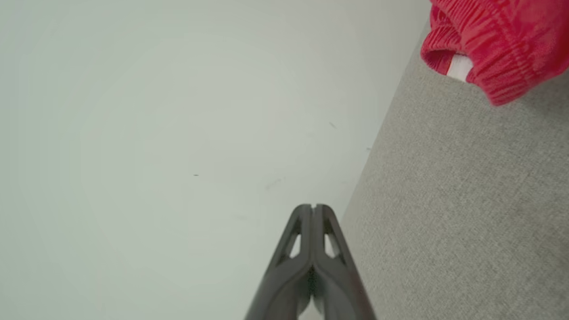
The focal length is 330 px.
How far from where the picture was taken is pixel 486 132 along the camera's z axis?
0.198 m

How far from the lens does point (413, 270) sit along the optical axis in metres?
0.241

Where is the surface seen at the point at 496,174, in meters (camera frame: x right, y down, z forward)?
(0.122, 0.008, 0.179)

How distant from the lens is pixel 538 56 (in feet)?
0.338

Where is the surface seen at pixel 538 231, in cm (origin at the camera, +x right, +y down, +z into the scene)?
(11.9, 3.4, 14.3)

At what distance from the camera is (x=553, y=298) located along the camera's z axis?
0.420ft

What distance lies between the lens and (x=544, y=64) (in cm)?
10.3

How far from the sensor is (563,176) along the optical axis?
13.7cm

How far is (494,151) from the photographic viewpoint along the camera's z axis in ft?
0.611

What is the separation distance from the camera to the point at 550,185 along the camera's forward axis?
143 mm

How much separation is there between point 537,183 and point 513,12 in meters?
0.087

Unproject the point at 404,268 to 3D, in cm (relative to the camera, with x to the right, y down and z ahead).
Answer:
(9.4, 8.6, 25.1)

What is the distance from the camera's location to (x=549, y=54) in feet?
0.331
